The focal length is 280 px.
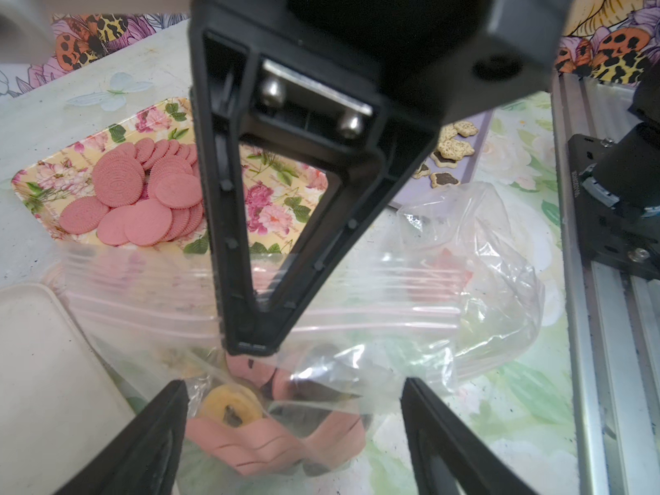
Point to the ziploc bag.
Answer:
[360,295]

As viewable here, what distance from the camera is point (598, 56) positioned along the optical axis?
19.72 inches

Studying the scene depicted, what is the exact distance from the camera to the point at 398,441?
179mm

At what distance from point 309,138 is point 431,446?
3.49 inches

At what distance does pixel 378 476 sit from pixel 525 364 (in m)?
0.130

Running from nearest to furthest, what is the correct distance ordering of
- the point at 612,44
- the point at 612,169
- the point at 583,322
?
the point at 583,322 → the point at 612,169 → the point at 612,44

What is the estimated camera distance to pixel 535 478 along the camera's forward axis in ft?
0.590

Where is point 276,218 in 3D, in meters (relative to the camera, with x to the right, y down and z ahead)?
(-0.054, -0.027, 0.267)

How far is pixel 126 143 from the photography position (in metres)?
0.281

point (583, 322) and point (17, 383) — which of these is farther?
point (583, 322)

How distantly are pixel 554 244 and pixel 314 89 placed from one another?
31.1 centimetres

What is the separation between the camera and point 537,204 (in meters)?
0.318

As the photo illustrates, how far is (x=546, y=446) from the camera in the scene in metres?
0.190

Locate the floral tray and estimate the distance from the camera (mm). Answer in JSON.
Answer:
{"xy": [52, 175], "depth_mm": 267}

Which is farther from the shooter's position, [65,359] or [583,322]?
[583,322]

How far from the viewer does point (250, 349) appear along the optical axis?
7.9cm

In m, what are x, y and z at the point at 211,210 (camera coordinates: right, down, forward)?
(-0.030, -0.009, 0.067)

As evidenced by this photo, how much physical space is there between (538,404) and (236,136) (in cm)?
24.4

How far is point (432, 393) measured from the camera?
0.089 m
